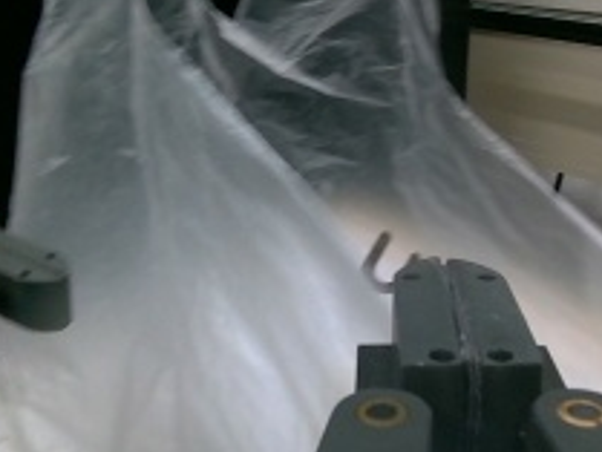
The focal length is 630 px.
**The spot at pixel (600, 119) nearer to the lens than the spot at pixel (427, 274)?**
no

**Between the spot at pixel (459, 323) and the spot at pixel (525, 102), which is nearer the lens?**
the spot at pixel (459, 323)

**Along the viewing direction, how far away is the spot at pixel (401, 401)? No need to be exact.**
7 cm

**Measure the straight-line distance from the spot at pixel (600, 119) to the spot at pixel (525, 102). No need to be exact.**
22 cm

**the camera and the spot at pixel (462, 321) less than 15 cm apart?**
yes

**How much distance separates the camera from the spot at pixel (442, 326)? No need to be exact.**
9 cm

